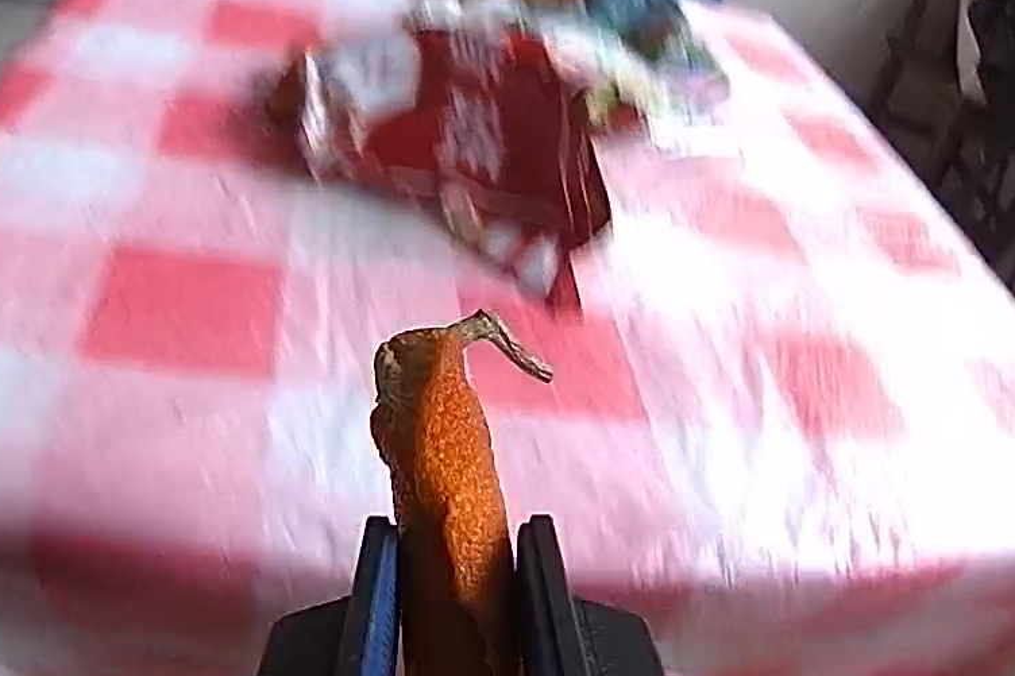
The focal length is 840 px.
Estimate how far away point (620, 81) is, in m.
0.289
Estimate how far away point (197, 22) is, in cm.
38.6
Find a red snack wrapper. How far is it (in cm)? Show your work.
Pixel: (459, 123)
Edge pixels: (421, 205), (519, 25)
Size in the image = √((519 - 421)² + (205 - 25)²) = 205 px
Real size ≈ 7.6 cm
Distance = focal length · real size / size in the image = 840 · 7.6 / 205 = 31.1 cm
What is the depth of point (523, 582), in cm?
10.8
